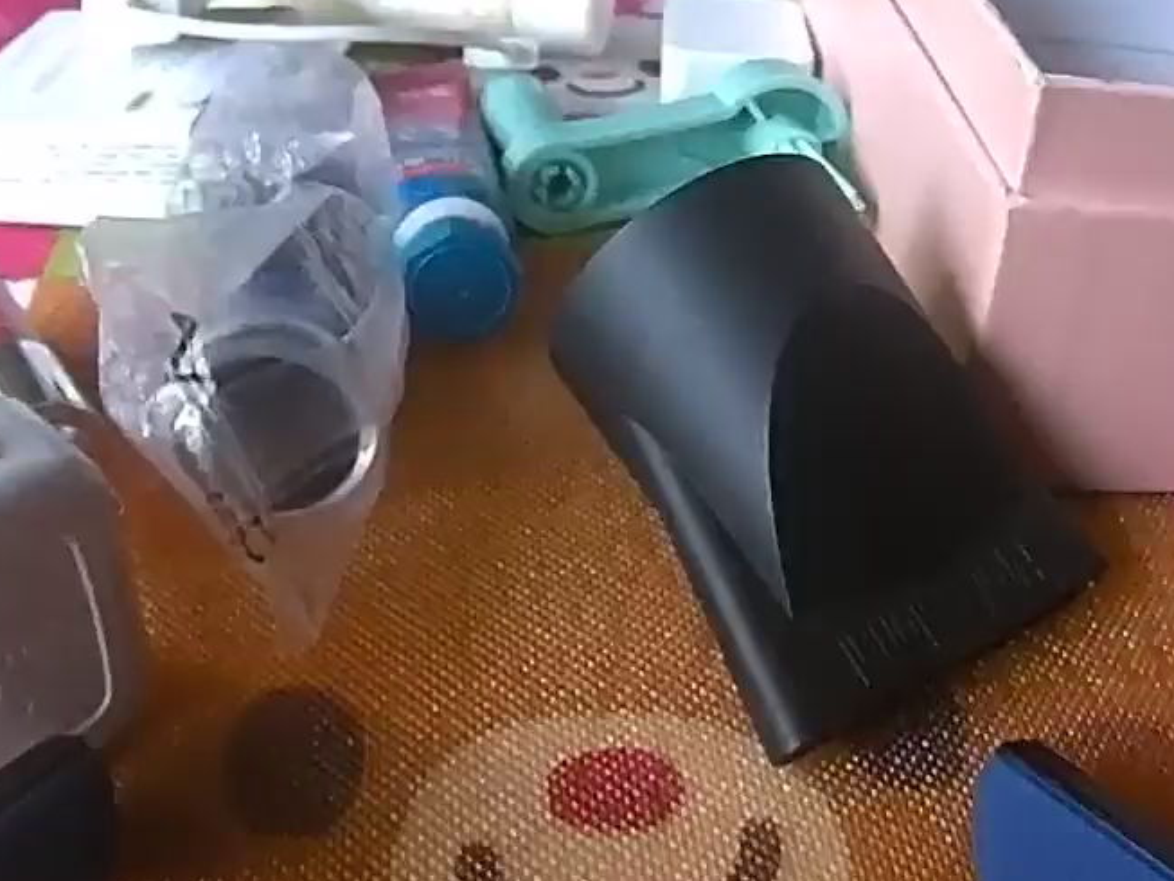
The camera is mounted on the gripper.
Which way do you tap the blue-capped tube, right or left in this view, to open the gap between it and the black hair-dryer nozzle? left
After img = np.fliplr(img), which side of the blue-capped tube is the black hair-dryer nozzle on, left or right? left
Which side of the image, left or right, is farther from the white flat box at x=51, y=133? right
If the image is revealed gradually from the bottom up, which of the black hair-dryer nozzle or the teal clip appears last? the teal clip
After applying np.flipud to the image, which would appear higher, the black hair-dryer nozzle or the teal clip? the black hair-dryer nozzle
